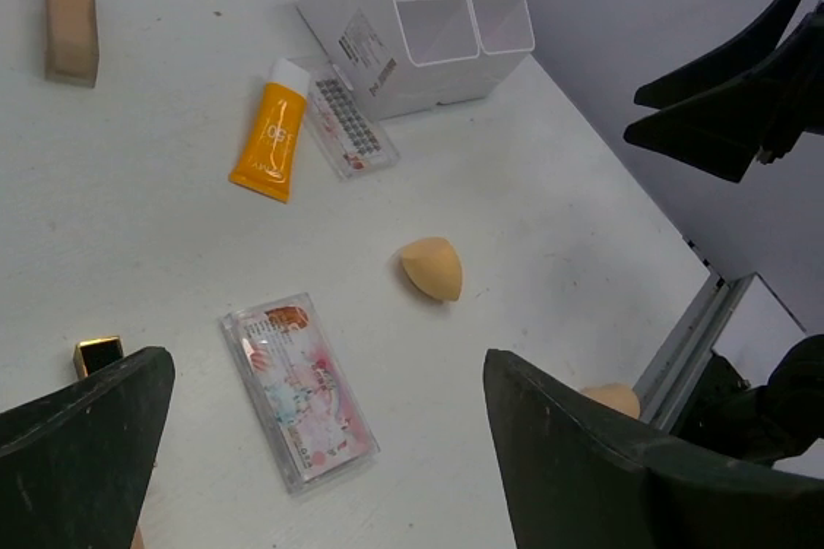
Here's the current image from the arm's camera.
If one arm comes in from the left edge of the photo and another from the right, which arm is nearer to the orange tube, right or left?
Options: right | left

left

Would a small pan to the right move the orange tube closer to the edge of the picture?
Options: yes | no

yes

